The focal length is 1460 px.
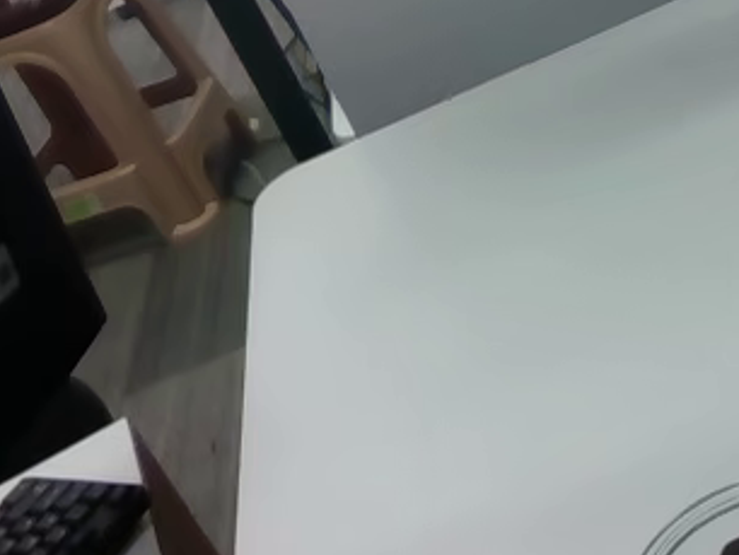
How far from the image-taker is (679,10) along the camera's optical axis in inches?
28.87

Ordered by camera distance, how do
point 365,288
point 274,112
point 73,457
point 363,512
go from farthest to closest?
point 274,112, point 73,457, point 365,288, point 363,512

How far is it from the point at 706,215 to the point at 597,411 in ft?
0.367

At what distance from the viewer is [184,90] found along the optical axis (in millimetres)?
2760

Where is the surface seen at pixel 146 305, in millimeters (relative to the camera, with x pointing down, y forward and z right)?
(44, 2448, -359)

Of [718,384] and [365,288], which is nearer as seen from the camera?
[718,384]

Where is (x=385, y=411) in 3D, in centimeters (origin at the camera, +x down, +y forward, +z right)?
(5.2, 56.9, 0.6)

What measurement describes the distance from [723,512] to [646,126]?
30.2 centimetres

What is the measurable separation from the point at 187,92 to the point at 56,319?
1.843 m

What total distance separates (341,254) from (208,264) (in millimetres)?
1788

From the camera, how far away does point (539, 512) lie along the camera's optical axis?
48.2 centimetres

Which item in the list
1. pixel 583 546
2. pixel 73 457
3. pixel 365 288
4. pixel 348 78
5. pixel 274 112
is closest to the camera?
pixel 583 546

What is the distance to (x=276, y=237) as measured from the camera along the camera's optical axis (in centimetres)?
73.0

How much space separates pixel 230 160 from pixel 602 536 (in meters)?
2.331

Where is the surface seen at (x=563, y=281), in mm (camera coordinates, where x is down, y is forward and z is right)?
(2, 584, 78)

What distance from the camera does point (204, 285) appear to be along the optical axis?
2401 millimetres

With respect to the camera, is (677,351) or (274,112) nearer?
(677,351)

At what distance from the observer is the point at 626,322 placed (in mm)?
543

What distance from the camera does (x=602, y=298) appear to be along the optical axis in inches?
22.14

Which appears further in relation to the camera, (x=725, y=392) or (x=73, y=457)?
(x=73, y=457)

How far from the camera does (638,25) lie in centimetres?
74.1

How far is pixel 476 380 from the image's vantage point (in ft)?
1.827

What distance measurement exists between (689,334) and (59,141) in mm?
2207
